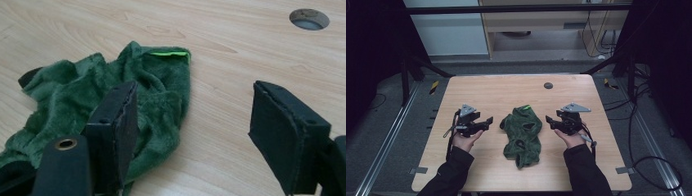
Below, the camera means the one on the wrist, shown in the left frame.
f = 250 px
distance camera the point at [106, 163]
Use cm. 7.3 centimetres
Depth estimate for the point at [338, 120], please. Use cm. 22.6 centimetres
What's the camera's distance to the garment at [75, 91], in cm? 24.3 centimetres
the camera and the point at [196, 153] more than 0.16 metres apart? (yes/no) yes
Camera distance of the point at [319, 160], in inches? 2.8 inches
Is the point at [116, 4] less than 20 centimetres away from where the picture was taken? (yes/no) no
